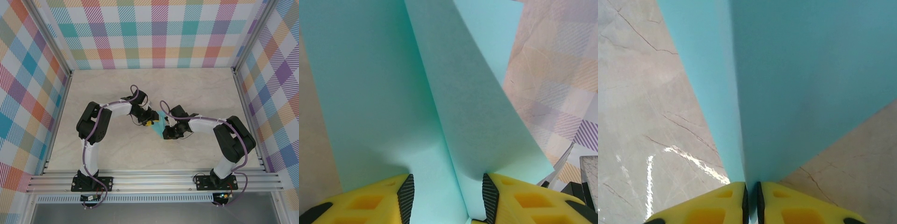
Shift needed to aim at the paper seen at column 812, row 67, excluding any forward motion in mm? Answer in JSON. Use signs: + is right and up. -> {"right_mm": 18, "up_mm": 51}
